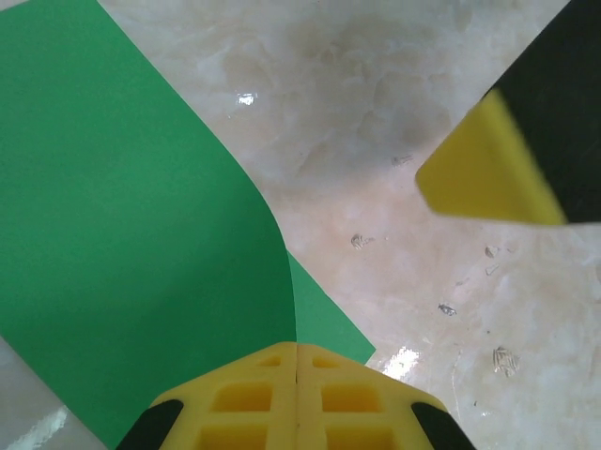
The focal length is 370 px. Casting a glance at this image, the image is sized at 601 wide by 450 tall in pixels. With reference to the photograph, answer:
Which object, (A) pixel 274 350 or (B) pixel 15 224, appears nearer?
(A) pixel 274 350

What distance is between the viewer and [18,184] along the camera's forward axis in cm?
12.8

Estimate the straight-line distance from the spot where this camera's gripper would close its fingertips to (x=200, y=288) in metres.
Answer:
0.062

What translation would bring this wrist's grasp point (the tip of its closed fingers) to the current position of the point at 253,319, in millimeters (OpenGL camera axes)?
(-17, -2, -52)

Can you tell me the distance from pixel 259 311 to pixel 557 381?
167mm

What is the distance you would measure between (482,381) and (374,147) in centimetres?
12.7

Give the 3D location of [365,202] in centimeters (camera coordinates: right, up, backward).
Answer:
(3.5, 1.3, -18.1)

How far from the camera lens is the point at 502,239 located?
206mm

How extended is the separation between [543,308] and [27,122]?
0.854 feet

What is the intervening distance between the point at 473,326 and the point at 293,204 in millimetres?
109

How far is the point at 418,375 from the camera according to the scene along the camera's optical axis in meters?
0.166

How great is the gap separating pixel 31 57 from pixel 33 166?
0.045 m

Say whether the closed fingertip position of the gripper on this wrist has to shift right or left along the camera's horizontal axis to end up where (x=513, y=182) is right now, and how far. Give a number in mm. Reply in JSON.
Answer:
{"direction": "right", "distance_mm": 46}

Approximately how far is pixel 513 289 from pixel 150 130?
7.81 inches

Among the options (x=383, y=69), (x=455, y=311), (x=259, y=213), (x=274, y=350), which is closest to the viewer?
(x=274, y=350)

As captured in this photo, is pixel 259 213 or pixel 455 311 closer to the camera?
pixel 259 213

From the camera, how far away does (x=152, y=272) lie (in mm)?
137

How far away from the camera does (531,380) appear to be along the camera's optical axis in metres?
0.187

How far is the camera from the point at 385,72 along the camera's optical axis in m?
0.209

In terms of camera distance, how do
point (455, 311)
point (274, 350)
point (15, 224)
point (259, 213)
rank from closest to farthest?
1. point (274, 350)
2. point (15, 224)
3. point (259, 213)
4. point (455, 311)

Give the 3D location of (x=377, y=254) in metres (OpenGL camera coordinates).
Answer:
(0.040, -0.012, -0.175)

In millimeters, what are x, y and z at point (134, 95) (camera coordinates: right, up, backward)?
(-66, 55, -152)

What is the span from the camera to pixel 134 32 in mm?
161

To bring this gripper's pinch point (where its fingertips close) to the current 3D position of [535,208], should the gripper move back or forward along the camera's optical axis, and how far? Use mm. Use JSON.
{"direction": "back", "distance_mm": 18}

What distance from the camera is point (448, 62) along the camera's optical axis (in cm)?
23.1

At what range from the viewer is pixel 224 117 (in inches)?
6.54
